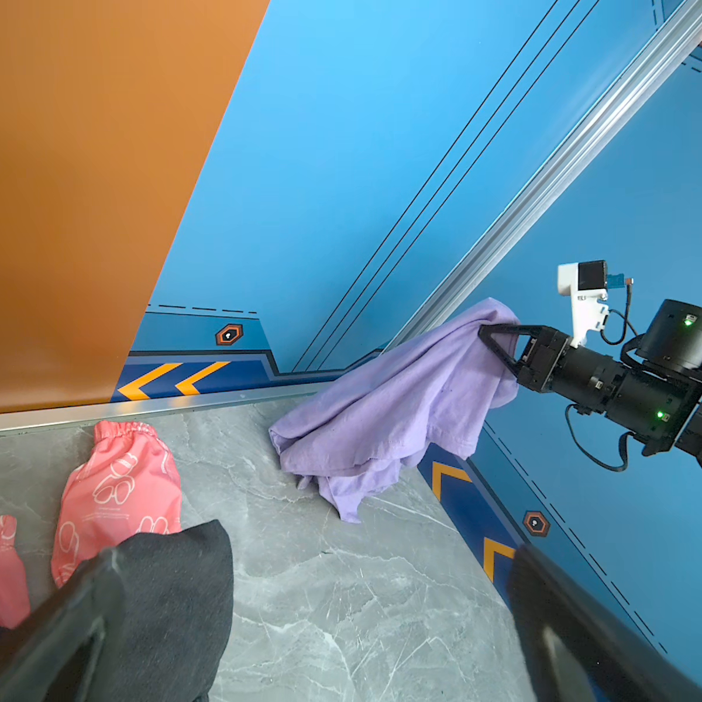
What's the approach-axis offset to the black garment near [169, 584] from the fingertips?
11.2cm in the pointing direction.
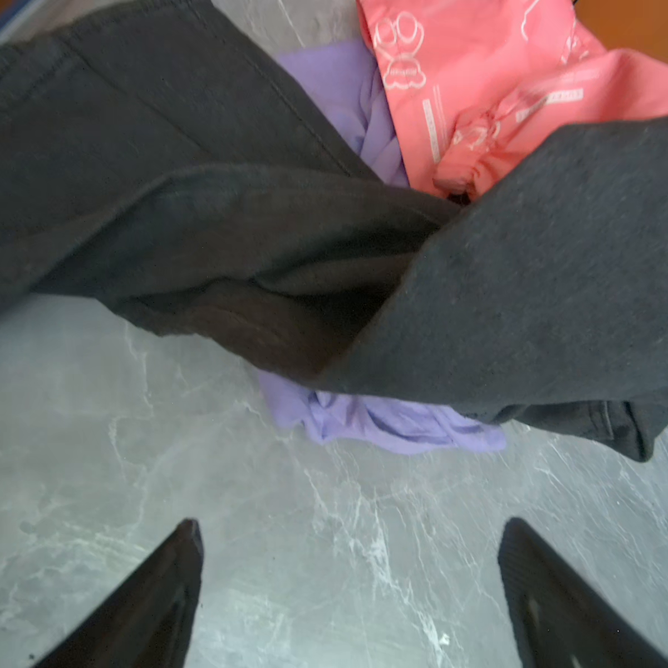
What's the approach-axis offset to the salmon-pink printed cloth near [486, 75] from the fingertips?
26.3cm in the pointing direction.
